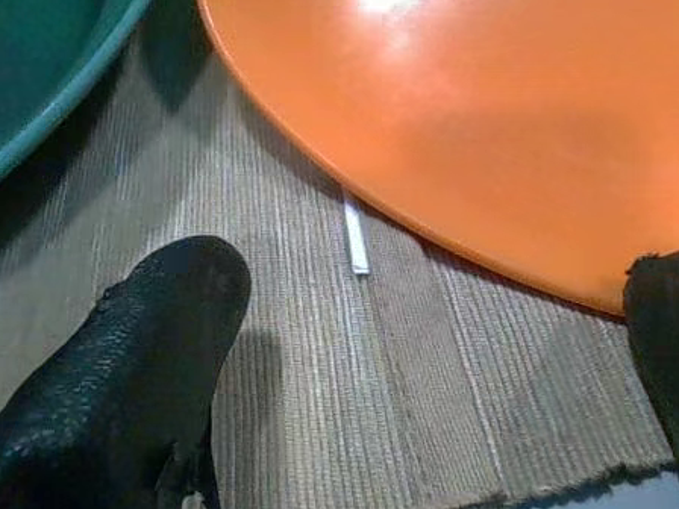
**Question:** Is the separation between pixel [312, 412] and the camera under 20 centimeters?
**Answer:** yes

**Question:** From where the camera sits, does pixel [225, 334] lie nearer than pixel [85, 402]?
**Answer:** no

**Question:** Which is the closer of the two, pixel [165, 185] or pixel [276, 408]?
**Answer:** pixel [276, 408]

